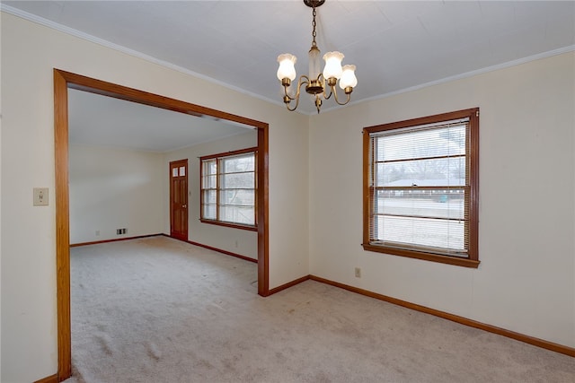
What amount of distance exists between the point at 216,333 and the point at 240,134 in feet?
12.2

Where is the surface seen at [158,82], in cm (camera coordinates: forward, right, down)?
(238, -118, -100)

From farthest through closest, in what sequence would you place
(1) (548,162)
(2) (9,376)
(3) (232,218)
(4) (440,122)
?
(3) (232,218) → (4) (440,122) → (1) (548,162) → (2) (9,376)

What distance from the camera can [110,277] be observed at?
4.05 m

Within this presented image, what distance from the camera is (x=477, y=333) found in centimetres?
248

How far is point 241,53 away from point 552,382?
3.46m

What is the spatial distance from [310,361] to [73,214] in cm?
689

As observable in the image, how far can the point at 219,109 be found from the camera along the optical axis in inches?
113

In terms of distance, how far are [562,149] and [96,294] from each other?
522 centimetres

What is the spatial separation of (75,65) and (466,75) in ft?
11.3

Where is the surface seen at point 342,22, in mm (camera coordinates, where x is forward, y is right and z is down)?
(1823, 386, -1180)

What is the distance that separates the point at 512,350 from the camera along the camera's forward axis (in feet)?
7.30

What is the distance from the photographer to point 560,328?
221 centimetres

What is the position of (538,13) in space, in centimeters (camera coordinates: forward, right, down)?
(173, 166, -118)

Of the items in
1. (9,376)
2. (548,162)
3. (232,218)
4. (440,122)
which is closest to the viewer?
(9,376)

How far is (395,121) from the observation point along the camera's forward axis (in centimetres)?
312

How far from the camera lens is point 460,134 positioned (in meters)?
2.72

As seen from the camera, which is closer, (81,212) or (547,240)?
(547,240)

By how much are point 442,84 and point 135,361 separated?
3.87 meters

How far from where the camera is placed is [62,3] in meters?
1.64

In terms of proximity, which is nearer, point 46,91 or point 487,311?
point 46,91

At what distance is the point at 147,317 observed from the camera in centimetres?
281

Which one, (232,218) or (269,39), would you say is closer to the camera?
(269,39)
